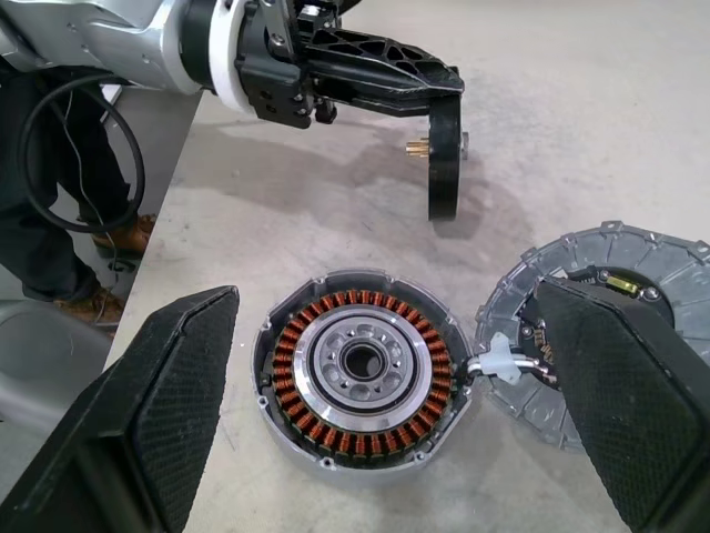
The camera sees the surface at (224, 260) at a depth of 24.8 cm.
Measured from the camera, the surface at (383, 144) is 32.0 cm away.
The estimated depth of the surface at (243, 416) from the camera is 18.9 cm.
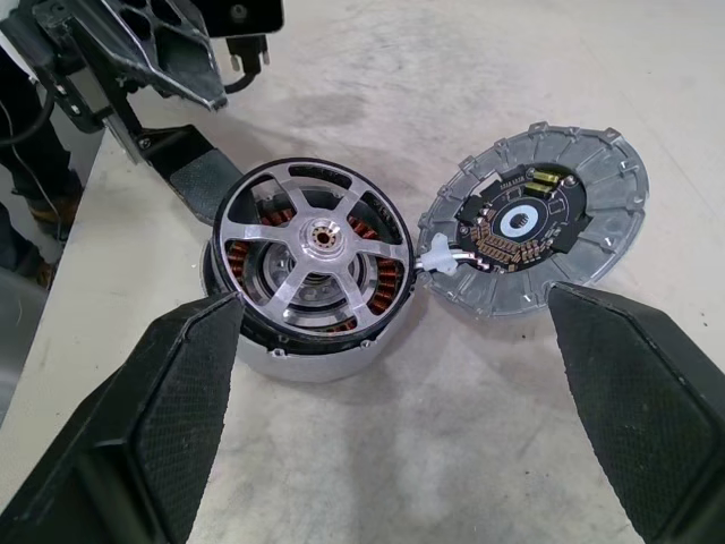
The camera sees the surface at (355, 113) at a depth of 30.2 cm.
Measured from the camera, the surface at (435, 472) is 16.8 cm away.
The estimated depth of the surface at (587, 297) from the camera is 8.7 cm.
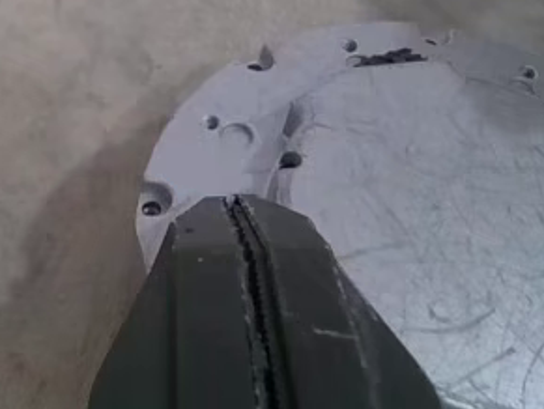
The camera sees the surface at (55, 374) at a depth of 12.1 cm.
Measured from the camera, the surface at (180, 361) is 6.4 cm away.
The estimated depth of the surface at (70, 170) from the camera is 14.2 cm.
